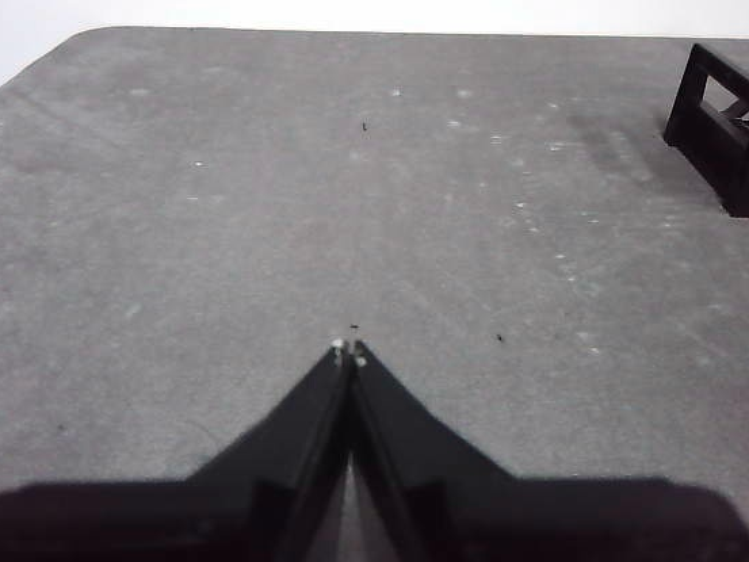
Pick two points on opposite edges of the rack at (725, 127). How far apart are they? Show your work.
Actual span ≈ 9.9 cm
Edge pixels: (716, 53), (716, 191)
Span in pixels = 191 - 53 = 138 px
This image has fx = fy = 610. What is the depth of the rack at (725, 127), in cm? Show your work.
Distance = focal length × actual span / span in pixels = 610 × 9.9 / 138 = 43.8 cm
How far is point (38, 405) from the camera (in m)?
0.272
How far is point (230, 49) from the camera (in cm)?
69.0
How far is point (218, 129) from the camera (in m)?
0.511
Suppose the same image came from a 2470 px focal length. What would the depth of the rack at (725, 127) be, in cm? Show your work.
Distance = focal length × actual span / span in pixels = 2470 × 9.9 / 138 = 177.2 cm
